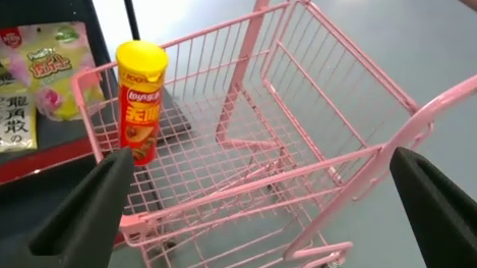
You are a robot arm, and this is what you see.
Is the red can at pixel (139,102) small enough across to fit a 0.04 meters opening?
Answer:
no
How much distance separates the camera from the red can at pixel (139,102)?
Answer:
0.484 meters
